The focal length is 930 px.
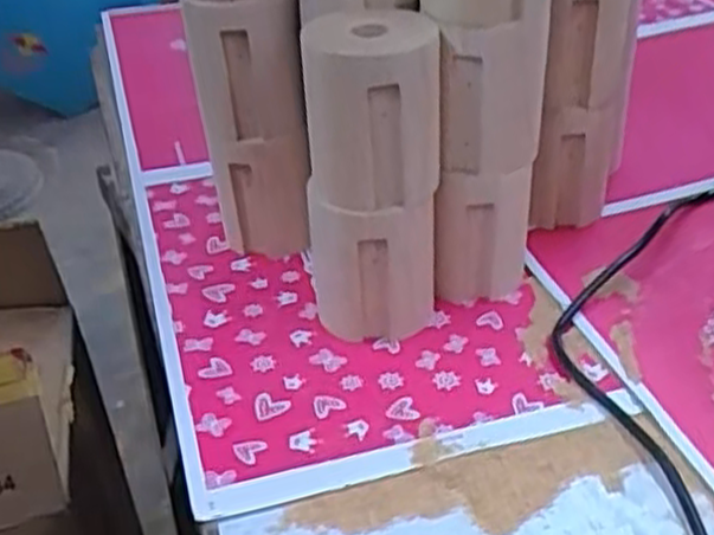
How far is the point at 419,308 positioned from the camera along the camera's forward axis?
640mm

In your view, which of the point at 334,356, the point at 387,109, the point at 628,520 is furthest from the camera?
the point at 334,356

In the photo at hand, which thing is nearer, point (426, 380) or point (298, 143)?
point (426, 380)

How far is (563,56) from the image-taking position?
647mm

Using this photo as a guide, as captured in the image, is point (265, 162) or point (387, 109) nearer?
point (387, 109)

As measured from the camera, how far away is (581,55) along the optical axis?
65.5 cm

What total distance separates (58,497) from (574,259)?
1.350 feet

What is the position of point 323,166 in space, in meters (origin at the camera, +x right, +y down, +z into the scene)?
(-0.020, -0.062, 0.567)

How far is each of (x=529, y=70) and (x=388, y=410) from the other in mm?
228

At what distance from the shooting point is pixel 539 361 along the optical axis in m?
0.588

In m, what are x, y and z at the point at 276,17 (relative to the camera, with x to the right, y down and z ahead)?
(-0.055, -0.170, 0.630)

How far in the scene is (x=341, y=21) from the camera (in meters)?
0.561

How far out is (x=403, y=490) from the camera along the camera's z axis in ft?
1.670

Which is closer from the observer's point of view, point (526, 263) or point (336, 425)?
point (336, 425)

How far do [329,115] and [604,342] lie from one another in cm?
23.1

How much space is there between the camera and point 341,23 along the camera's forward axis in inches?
22.17

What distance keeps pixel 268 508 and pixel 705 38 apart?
769 millimetres

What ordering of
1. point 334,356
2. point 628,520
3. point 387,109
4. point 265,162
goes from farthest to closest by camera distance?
point 265,162 > point 334,356 > point 387,109 > point 628,520

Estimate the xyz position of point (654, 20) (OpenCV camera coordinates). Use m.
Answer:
(0.378, -0.314, 1.164)

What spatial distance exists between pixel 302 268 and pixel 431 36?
22.4 centimetres

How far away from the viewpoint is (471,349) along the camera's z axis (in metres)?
0.605

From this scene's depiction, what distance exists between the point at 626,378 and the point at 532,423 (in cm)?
7.3

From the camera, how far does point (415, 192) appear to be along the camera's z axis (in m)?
0.570
